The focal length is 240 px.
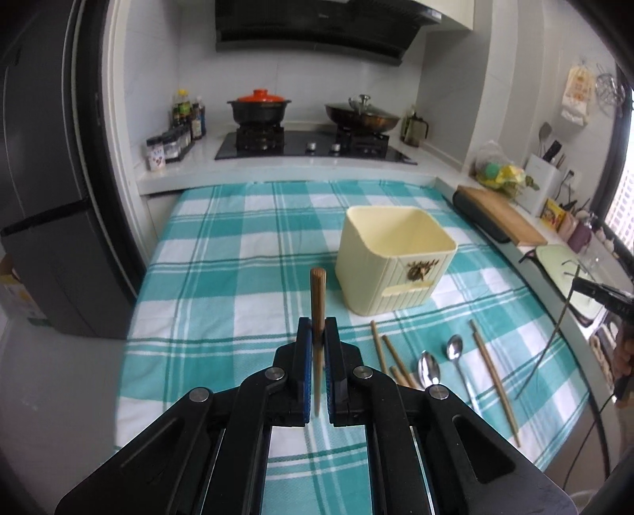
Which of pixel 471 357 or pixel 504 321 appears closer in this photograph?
pixel 471 357

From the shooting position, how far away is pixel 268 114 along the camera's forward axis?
2.495 ft

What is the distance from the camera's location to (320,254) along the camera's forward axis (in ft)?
1.565

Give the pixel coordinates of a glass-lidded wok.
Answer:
[363, 113]

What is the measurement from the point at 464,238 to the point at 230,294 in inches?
23.71

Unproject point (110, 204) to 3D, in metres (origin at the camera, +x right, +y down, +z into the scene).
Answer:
(-0.608, -0.172, 0.525)

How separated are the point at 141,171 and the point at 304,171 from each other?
527 mm

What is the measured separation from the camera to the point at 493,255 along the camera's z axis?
547 millimetres

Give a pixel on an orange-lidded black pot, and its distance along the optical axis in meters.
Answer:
[260,106], 0.721 meters

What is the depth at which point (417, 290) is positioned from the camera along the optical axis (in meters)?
0.363

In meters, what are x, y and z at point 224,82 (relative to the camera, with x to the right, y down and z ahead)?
(-0.426, -0.841, 0.862)

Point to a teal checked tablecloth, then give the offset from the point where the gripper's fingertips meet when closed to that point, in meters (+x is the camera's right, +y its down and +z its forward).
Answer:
(238, 254), offset (-0.147, -0.050, 0.325)

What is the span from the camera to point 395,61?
85.1 centimetres

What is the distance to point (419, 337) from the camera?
1.144 feet

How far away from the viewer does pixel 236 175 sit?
0.656 metres

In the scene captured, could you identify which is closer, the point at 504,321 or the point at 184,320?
the point at 184,320

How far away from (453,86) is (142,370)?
142.5 centimetres

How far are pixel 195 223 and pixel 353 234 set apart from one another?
382 mm

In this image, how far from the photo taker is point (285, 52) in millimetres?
824

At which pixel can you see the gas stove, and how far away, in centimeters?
(313,145), 77.6 centimeters
